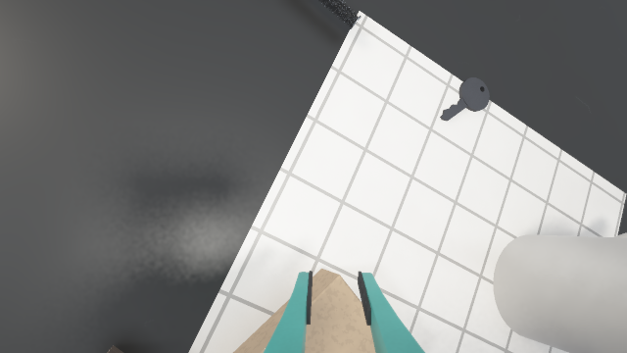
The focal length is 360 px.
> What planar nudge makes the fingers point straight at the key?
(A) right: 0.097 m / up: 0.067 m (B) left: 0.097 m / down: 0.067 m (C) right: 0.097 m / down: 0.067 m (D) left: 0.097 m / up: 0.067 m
A
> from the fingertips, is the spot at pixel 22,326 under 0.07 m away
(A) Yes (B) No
B
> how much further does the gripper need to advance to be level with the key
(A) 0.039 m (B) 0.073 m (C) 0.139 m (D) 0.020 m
C
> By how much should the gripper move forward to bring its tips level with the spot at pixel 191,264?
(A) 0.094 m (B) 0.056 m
B
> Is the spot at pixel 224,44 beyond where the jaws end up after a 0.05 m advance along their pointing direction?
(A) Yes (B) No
A
